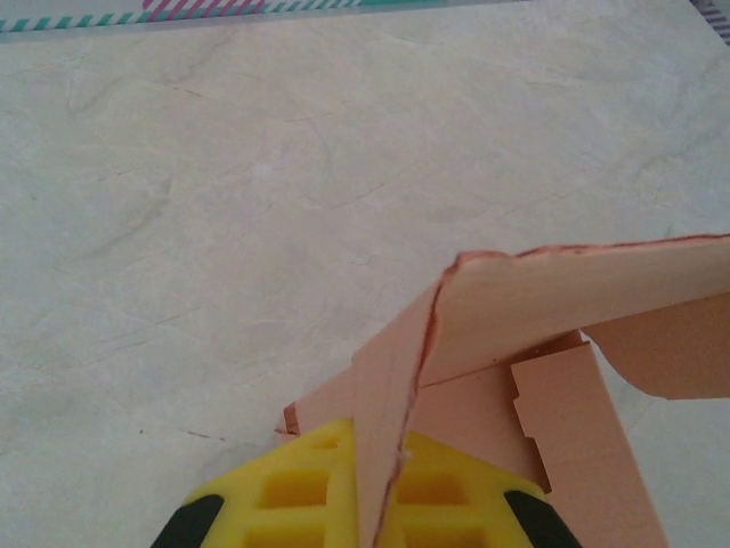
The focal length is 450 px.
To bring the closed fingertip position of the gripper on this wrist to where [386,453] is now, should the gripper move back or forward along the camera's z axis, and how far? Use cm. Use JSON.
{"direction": "back", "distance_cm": 3.0}

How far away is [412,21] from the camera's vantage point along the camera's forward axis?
36.2 centimetres

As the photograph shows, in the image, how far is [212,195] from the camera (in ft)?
0.840

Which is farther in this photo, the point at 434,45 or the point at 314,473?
the point at 434,45

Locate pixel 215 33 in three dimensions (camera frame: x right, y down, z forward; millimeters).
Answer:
(-99, -166, 305)

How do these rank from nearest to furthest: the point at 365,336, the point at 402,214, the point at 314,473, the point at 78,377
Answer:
the point at 314,473
the point at 78,377
the point at 365,336
the point at 402,214

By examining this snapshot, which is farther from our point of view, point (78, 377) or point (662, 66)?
point (662, 66)

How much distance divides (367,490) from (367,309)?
18.8 cm

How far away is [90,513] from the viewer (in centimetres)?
18.4

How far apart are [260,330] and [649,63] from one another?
1.443ft

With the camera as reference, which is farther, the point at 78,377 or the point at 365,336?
the point at 365,336

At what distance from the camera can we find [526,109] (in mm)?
351

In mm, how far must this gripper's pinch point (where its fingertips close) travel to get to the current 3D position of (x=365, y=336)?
150

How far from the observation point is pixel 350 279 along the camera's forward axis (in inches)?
10.06

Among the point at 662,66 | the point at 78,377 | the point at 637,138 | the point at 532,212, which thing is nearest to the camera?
the point at 78,377

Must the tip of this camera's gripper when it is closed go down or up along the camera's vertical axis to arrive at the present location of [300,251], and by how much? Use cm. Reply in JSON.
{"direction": "up", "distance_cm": 4.9}

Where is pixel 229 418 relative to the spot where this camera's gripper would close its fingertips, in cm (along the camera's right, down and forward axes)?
(-6.2, 3.2, 11.9)

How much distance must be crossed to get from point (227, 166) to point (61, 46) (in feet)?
0.425

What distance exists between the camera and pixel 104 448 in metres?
0.194

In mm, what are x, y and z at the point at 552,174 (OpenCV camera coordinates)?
(143, -75, 328)

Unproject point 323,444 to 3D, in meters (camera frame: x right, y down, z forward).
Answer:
(-0.006, 0.030, 0.079)

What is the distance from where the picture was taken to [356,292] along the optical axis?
0.830 ft

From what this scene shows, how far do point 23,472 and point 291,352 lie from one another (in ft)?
0.401

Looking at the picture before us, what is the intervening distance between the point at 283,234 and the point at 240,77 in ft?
0.395

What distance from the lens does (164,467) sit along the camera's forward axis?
19.7 cm

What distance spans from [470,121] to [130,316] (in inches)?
10.29

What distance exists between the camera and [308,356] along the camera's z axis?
0.232 meters
